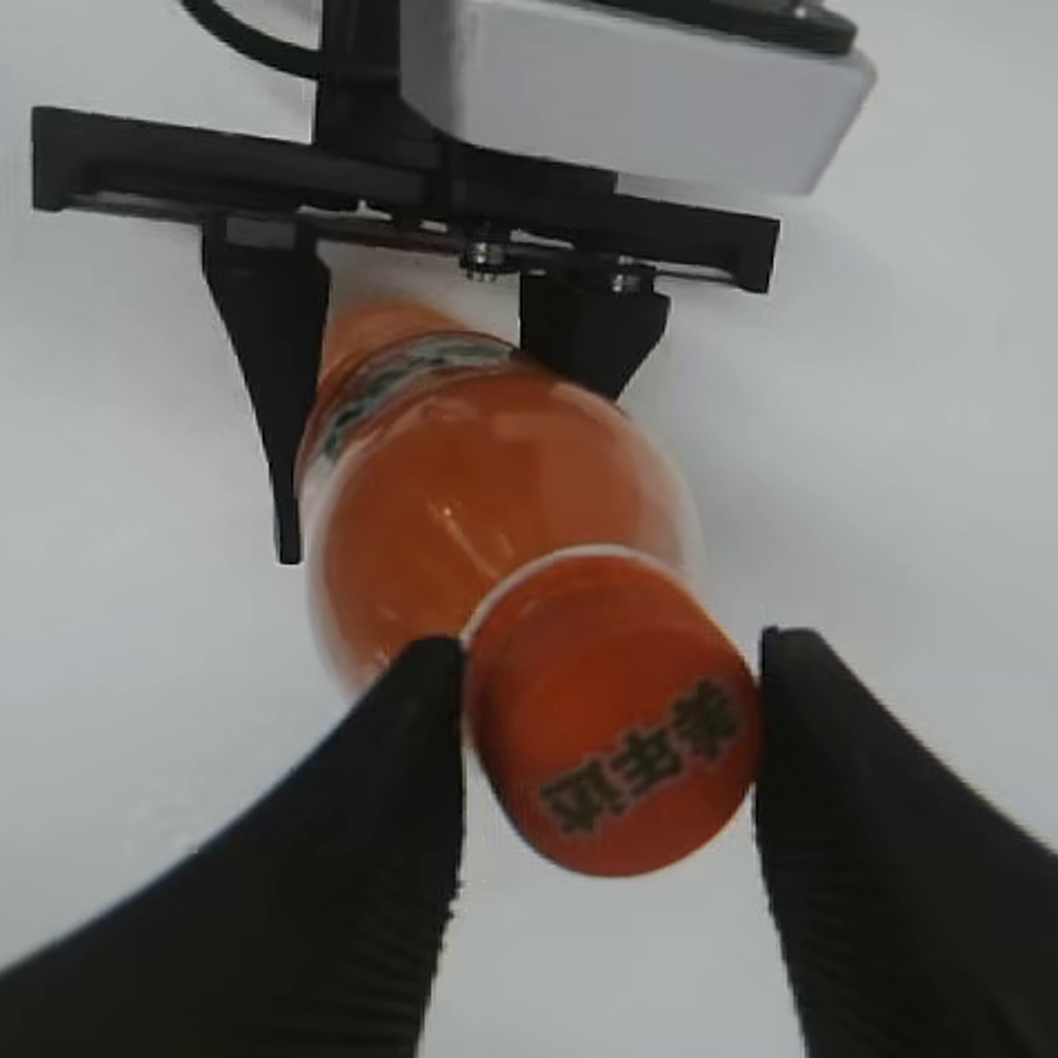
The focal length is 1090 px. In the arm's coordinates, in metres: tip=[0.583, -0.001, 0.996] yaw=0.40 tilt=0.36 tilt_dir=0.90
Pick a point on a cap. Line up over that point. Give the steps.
Cap: at (612, 719)
Where the gripper would land: (619, 720)
Gap right in the picture ≈ -0.006 m
Gap up in the picture ≈ 0.007 m
Picture right, in the arm's axes = (cos(yaw), sin(yaw)) = (cos(0.40), sin(0.40)) = (0.921, 0.389)
Picture up, in the arm's axes = (-sin(yaw), cos(yaw)) = (-0.389, 0.921)
Move = gap right × picture right + gap up × picture up = -0.006 × (0.921, 0.389) + 0.007 × (-0.389, 0.921) = (-0.008, 0.004) m
Target = tip + move = (0.583, -0.001) + (-0.008, 0.004) = (0.575, 0.003) m
Distance to move = √((-0.008)² + 0.004²) = 0.009 m
Lined up to begin with (within 0.02 m)? 0.009 < 0.02, so yes
